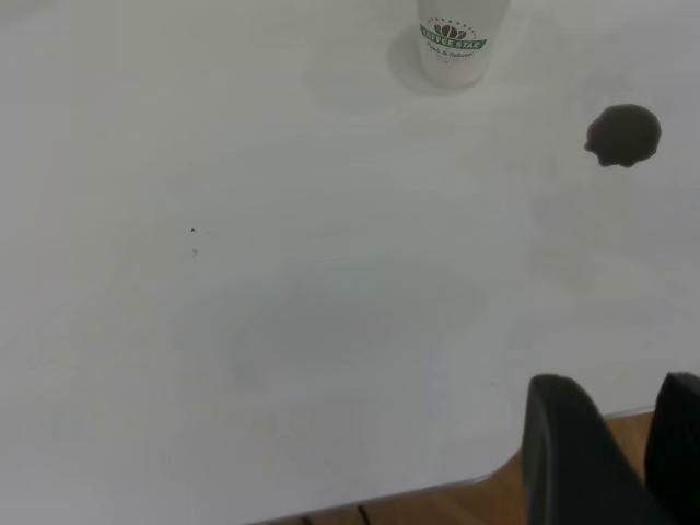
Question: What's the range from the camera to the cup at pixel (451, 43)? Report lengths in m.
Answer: 0.546

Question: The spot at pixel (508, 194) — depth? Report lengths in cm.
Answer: 55.0

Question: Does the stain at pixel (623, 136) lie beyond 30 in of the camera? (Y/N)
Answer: N

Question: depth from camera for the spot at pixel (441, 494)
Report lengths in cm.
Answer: 45.7

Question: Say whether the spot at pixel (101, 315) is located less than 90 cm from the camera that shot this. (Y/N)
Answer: Y

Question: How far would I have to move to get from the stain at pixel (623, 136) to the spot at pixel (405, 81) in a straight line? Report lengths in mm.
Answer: 194

